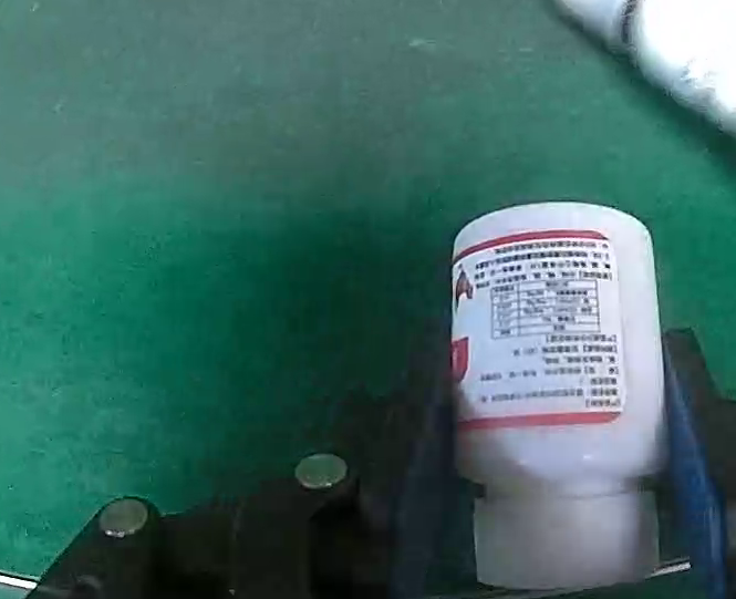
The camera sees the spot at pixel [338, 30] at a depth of 0.157 m.
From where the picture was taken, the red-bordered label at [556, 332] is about 0.091 m away.
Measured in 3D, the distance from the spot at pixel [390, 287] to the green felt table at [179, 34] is 0.081 m.
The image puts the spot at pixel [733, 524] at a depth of 0.067 m.
